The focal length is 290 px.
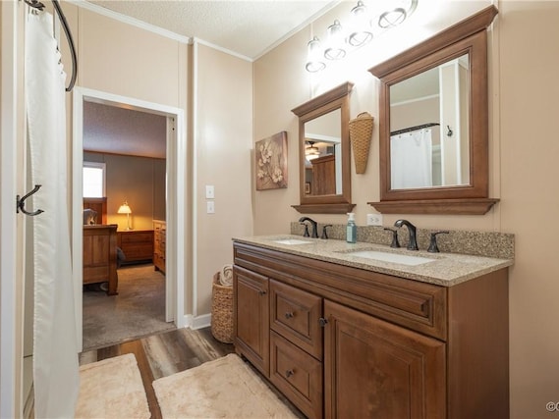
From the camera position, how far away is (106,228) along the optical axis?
11.8 ft

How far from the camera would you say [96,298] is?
3.53 meters

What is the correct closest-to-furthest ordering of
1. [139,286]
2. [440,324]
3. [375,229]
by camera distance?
[440,324]
[375,229]
[139,286]

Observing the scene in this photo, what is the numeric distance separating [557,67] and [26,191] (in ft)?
7.41

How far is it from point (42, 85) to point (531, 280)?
2250 mm

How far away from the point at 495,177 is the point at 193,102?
7.94ft

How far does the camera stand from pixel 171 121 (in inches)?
108

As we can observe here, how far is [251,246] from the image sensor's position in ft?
6.30

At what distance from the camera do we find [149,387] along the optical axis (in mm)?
1780

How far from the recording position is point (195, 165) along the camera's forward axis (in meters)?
2.66

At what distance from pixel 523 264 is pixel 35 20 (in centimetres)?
231

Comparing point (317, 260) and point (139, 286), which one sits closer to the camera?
point (317, 260)

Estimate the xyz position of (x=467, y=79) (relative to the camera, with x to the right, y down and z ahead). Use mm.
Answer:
(900, -620, 1325)

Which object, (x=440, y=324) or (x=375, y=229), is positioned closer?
(x=440, y=324)

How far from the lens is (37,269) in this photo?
1284mm

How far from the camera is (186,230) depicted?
2.69 m

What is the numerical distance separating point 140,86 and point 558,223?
2892 mm

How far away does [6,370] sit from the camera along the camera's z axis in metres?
1.06

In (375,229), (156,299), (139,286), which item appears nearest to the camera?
(375,229)

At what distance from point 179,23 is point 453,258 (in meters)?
2.69

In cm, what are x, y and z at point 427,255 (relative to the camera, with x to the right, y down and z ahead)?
(73, 23, 136)

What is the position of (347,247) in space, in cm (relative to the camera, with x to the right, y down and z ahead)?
(40, 22, 165)
